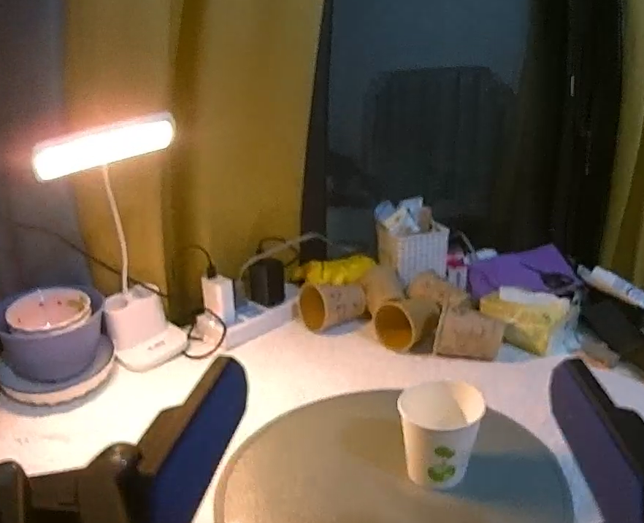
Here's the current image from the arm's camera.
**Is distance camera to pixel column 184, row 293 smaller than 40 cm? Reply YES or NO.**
NO

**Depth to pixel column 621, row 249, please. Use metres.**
1.089 m.

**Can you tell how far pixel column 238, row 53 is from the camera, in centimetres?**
54.5 cm or so.

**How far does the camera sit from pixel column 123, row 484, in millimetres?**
I'd say 74 mm.

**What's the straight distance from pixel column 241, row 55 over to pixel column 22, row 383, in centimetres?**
Around 50.1 cm.

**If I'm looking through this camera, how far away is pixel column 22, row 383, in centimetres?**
Somewhere near 44.4 cm.

